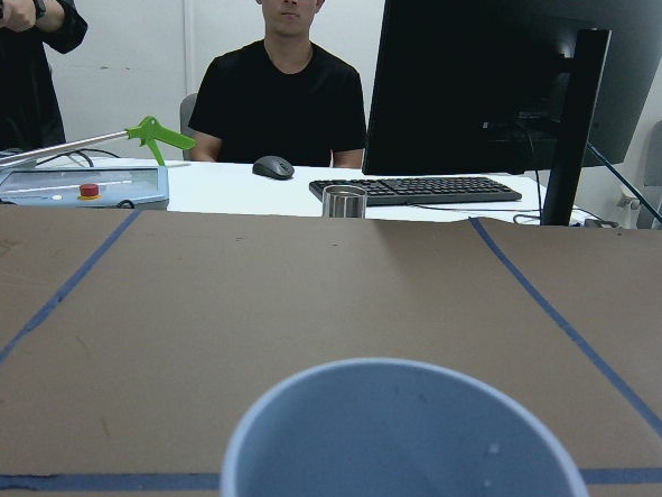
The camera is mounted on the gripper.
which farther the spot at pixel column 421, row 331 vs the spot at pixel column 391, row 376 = spot at pixel column 421, row 331
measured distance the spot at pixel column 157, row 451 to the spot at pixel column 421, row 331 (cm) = 20.8
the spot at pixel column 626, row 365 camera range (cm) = 36.6
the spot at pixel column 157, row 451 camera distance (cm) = 26.4
